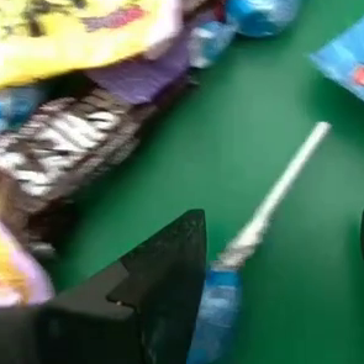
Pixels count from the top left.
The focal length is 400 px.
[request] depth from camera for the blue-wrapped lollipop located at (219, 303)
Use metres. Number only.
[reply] 0.111
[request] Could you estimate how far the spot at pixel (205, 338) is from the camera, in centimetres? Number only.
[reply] 11.1
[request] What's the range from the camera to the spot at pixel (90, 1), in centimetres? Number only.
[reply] 11.3
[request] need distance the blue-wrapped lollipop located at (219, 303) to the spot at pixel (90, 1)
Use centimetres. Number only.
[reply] 8.9
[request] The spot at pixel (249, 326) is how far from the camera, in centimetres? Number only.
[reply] 11.4
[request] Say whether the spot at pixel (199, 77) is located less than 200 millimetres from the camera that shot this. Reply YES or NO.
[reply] YES
